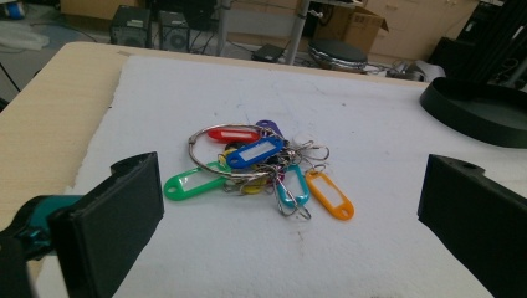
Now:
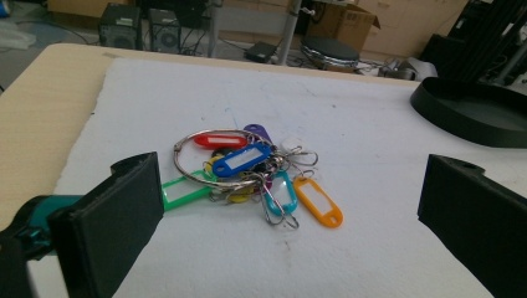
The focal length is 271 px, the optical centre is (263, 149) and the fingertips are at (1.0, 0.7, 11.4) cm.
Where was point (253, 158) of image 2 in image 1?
[266, 151]
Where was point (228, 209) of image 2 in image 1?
[241, 199]
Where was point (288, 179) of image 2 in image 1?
[300, 173]
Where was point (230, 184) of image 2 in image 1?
[244, 175]
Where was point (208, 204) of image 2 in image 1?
[222, 194]
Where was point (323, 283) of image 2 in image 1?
[336, 272]
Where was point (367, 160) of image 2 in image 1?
[377, 157]
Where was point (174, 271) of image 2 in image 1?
[190, 256]
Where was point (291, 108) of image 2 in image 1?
[302, 106]
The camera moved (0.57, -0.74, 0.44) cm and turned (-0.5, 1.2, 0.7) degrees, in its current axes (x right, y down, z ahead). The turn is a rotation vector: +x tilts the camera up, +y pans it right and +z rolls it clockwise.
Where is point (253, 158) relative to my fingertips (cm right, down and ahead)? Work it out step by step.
Match in image 1: (266, 151)
Lens distortion: small
Corrected for the turn = (266, 151) rotated by (0.5, -1.2, -0.7) degrees = (260, 149)
Disparity in y = 149 - 158 = -9 px, too small to triangulate
Estimated depth ≈ 20.6 cm
Right of the camera = (x - centre x) · depth / focal length = (253 - 263) · 20.6 / 271 = -0.8 cm
Down from the camera = (y - centre y) · depth / focal length = (158 - 149) · 20.6 / 271 = 0.7 cm
Offset = (right, down, depth) - fingertips = (-0.8, 0.7, 20.6) - (1.0, 0.7, 11.4) = (-1.8, 0.0, 9.2) cm
Would closing now pinch that exact spot? no
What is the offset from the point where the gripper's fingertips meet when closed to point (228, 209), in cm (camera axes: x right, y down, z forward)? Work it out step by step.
Match in image 1: (241, 199)
Lens distortion: small
Corrected for the turn = (241, 199) rotated by (0.5, -1.2, -0.7) degrees = (236, 197)
Disparity in y = 197 - 209 = -12 px
Pixels from centre = 197 - 149 = 48 px
Depth = (focal length · move down - pixels from centre · move ahead) / disparity = (271 · (-0.74) - 48 · 0.44) / (-12) = (-200.54 - 21.12) / (-12) = -221.66 / (-12) = 18.5 cm
Right of the camera = (x - centre x) · depth / focal length = (228 - 263) · 18.5 / 271 = -2.4 cm
Down from the camera = (y - centre y) · depth / focal length = (209 - 149) · 18.5 / 271 = 4.1 cm
Offset = (right, down, depth) - fingertips = (-2.4, 4.1, 18.5) - (1.0, 0.7, 11.4) = (-3.4, 3.4, 7.1) cm
Would closing now pinch that exact spot? no
